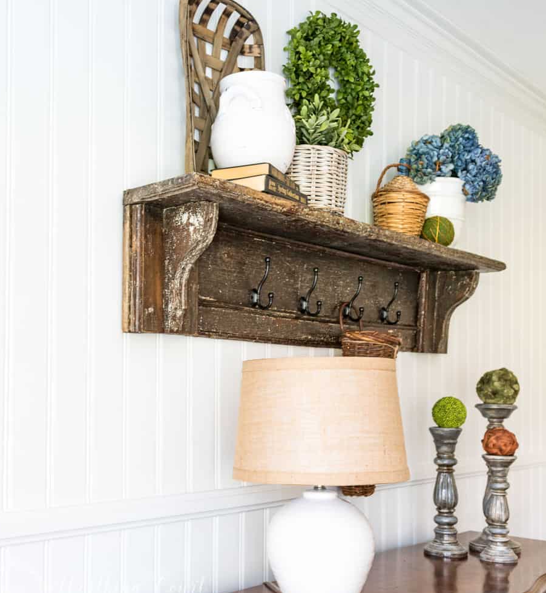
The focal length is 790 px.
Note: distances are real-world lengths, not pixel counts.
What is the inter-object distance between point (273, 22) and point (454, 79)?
3.15ft

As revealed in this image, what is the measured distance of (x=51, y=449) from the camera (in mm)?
1466

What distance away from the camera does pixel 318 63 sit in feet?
6.54

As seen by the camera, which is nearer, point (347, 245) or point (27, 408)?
point (27, 408)

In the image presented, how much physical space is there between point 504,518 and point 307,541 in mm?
894

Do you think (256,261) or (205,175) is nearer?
(205,175)

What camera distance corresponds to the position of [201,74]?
1771 mm

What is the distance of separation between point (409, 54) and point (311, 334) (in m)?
1.04

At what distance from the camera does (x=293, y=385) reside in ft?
4.87

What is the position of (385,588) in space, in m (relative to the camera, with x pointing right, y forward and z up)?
(0.25, 1.79, -0.66)

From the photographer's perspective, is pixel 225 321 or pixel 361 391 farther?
pixel 225 321

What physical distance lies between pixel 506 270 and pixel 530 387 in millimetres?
488

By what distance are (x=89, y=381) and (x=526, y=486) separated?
208 cm

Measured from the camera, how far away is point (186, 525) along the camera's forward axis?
5.66 ft

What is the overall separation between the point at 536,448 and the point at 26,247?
2.34 meters

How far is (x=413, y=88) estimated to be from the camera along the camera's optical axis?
254 cm

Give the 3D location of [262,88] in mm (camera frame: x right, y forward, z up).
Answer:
(-23, 1732, 453)

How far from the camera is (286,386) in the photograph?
149cm

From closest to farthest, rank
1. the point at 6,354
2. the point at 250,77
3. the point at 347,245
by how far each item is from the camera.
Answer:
the point at 6,354
the point at 250,77
the point at 347,245

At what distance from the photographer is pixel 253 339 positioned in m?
1.89

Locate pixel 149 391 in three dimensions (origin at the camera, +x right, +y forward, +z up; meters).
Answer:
(-0.26, 1.66, -0.20)

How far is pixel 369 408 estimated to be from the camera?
150 cm

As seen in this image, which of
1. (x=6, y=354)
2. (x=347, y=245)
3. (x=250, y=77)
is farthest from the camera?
(x=347, y=245)
